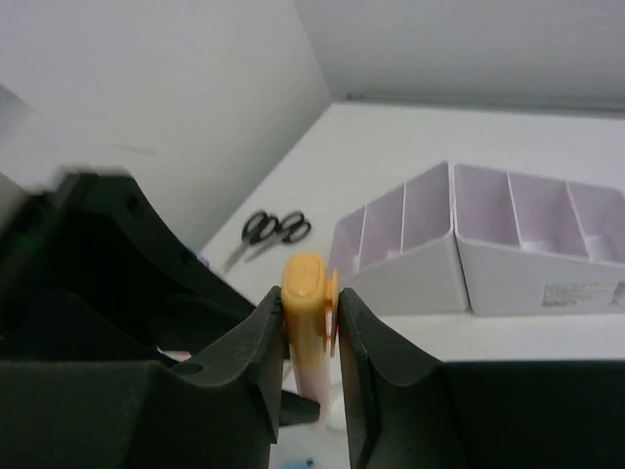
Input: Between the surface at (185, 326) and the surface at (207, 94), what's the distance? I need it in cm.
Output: 61.1 cm
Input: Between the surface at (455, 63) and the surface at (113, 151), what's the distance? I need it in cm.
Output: 57.9 cm
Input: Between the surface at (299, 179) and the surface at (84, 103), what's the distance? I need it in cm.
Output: 34.1 cm
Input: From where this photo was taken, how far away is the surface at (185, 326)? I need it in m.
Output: 0.163 m
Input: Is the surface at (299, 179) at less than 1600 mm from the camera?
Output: yes
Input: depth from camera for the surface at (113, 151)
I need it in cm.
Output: 59.4 cm
